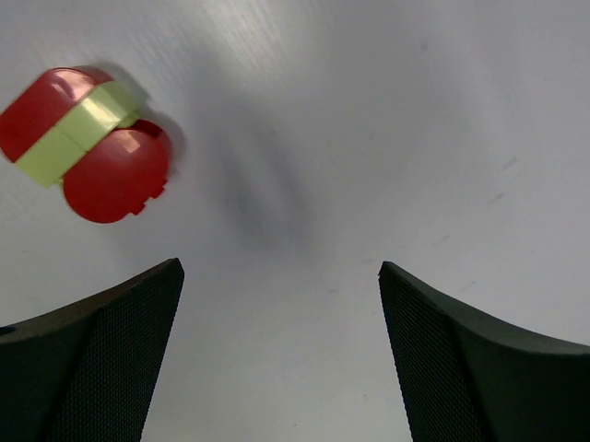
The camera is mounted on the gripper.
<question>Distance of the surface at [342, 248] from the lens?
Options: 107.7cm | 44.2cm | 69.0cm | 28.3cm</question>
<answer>28.3cm</answer>
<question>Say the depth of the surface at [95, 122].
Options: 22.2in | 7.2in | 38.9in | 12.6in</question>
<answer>7.2in</answer>
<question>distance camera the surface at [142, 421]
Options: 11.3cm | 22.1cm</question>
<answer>11.3cm</answer>
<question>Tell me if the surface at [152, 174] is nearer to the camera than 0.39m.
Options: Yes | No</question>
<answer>Yes</answer>
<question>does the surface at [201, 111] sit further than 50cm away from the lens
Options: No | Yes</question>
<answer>No</answer>
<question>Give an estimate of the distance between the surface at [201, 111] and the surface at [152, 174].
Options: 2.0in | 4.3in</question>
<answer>2.0in</answer>
